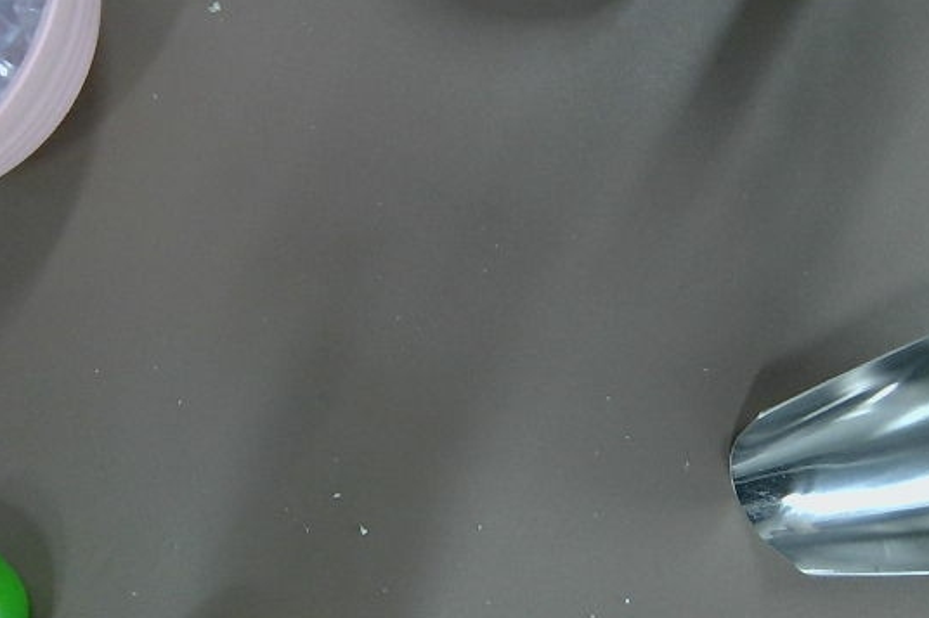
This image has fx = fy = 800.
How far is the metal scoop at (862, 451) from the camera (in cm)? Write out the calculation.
Real size ≈ 8.5 cm
Endpoints: (862, 366), (862, 573)
Apparent size = 573 − 366 = 207 px
Distance from the camera = focal length × real size / apparent size = 800 × 8.5 / 207 = 32.9 cm
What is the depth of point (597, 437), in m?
0.350
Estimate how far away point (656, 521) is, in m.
0.347
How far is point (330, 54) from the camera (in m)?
0.365
